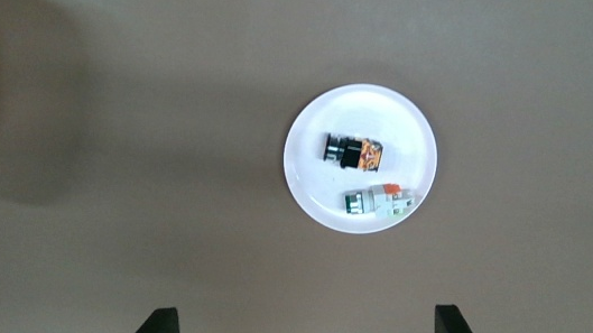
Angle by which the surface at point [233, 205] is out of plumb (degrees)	90
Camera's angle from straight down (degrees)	15
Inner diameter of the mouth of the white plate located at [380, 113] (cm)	17.4
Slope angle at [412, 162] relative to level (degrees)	4
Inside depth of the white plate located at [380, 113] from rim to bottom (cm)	1.1
